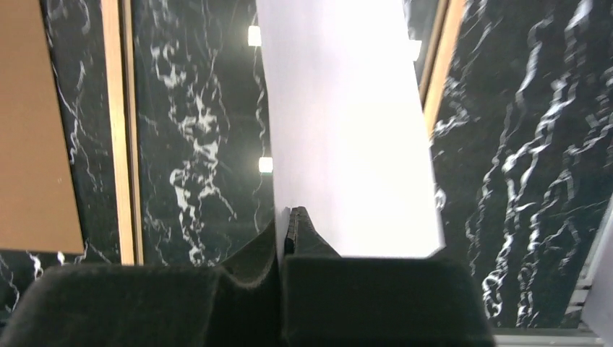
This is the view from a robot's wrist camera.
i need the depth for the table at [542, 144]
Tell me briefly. Maybe 36.0 cm.
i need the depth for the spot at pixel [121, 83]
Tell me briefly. Maybe 31.0 cm.
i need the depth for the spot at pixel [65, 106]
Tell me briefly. Maybe 33.3 cm.
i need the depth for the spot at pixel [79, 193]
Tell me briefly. Maybe 36.7 cm.
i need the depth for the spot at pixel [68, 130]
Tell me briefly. Maybe 34.1 cm.
